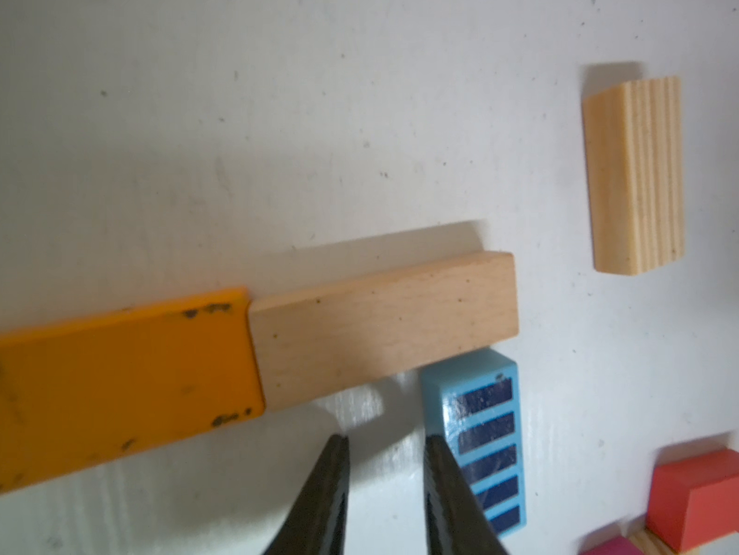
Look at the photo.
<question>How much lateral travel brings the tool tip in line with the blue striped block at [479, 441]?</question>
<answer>3 cm to the right</answer>
